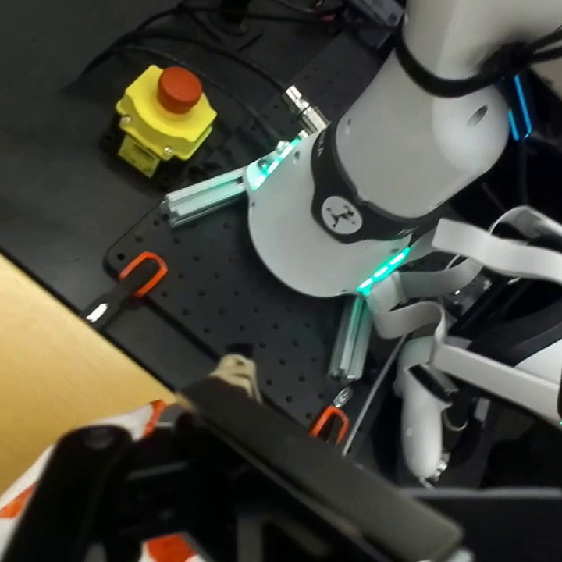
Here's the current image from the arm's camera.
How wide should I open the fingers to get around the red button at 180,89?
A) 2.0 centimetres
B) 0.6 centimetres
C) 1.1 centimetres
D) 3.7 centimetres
D)
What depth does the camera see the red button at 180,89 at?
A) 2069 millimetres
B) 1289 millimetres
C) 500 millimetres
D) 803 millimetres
C)
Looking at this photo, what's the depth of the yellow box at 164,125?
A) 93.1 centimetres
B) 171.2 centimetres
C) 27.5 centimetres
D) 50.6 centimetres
D)
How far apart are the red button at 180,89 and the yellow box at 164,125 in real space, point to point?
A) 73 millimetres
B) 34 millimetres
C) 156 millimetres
B)
